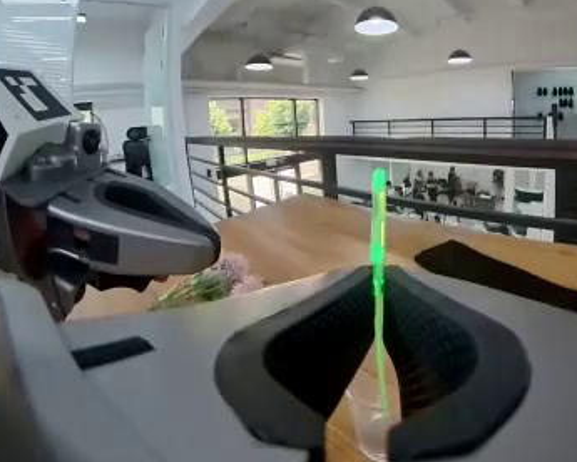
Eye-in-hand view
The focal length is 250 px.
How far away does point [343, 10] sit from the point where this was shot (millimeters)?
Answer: Somewhere near 3820 millimeters.
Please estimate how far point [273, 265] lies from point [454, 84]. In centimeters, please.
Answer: roughly 627.4 centimeters
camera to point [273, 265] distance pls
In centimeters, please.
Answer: Depth: 60.7 centimeters.
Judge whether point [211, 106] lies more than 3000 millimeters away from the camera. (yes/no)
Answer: yes
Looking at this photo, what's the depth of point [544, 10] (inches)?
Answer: It's roughly 78.7 inches from the lens.
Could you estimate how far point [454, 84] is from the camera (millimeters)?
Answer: Maybe 4310 millimeters.
